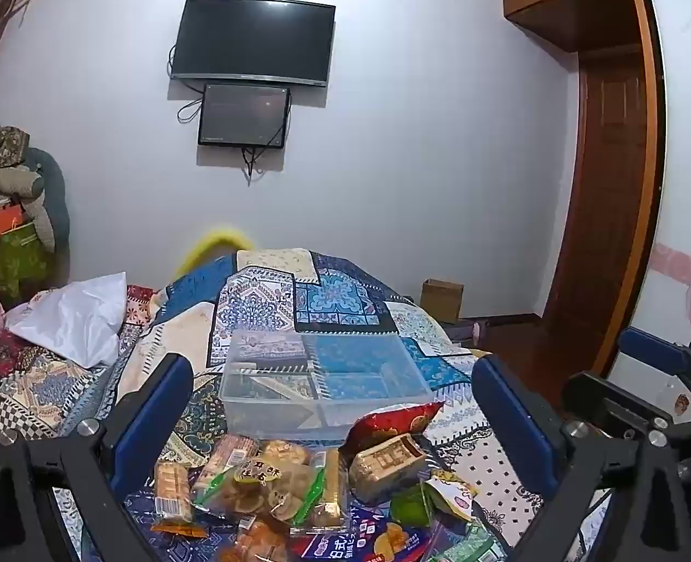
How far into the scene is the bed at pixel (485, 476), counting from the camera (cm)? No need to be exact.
33 centimetres.
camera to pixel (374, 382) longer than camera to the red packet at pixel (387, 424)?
Yep.
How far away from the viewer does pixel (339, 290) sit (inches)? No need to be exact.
32 inches.
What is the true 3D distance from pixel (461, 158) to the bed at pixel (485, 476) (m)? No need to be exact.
1.67 metres.
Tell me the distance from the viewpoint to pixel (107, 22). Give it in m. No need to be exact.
0.96 metres.
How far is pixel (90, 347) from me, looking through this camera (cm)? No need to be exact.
70 centimetres.
